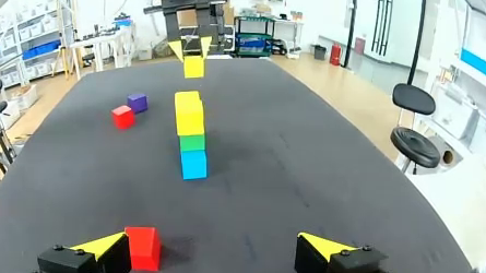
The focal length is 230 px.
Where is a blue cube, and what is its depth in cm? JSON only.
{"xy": [193, 161], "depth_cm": 27.9}
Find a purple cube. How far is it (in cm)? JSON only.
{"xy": [138, 103], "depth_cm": 42.7}
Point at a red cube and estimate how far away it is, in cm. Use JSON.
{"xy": [144, 242], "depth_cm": 18.1}
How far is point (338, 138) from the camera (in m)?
0.38
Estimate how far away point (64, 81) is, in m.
3.07
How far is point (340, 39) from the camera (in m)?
4.03
